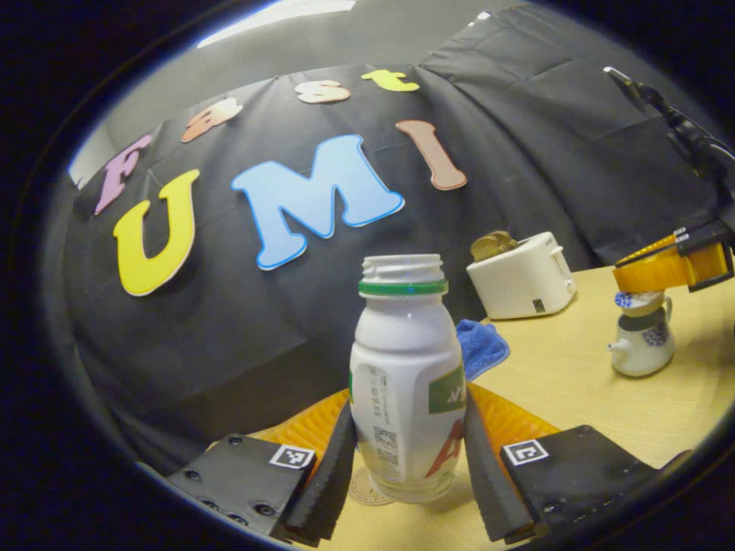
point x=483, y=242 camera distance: 50.4 cm
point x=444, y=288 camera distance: 9.7 cm
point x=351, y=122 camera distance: 61.9 cm
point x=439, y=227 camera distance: 60.1 cm
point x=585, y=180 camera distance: 46.2 cm
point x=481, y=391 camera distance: 11.0 cm
